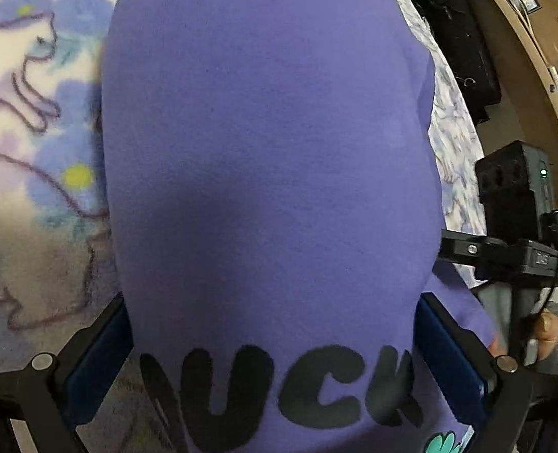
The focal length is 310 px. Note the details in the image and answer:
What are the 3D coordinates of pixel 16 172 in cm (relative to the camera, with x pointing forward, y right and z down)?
(9.6, -11.0, -2.1)

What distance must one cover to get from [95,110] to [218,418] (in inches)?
5.63

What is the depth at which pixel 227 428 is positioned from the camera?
8.0 centimetres

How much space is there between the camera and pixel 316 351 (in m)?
0.084

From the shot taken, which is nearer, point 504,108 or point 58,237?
point 58,237

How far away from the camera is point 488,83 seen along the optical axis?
72.6 cm

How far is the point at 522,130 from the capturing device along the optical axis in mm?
845

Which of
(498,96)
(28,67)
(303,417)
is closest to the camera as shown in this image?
(303,417)

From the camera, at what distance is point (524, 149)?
0.511 ft

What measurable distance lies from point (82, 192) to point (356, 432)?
139 mm

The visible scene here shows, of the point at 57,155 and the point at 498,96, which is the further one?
the point at 498,96

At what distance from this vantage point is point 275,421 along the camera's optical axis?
0.263 ft

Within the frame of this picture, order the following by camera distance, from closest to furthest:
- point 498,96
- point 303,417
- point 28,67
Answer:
1. point 303,417
2. point 28,67
3. point 498,96

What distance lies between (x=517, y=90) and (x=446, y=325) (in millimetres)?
1145

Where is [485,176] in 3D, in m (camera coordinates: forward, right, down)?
(0.212, 0.168, -0.038)

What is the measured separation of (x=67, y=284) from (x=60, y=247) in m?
0.015

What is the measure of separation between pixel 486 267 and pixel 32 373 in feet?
0.622

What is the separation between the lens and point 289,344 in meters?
0.083

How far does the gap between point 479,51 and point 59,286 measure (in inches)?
42.38

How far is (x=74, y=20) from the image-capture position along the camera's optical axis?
0.124 m

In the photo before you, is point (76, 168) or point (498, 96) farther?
point (498, 96)

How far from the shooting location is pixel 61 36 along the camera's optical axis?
0.118 metres

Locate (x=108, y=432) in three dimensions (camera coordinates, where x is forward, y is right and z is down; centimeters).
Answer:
(9.4, -6.9, 8.6)
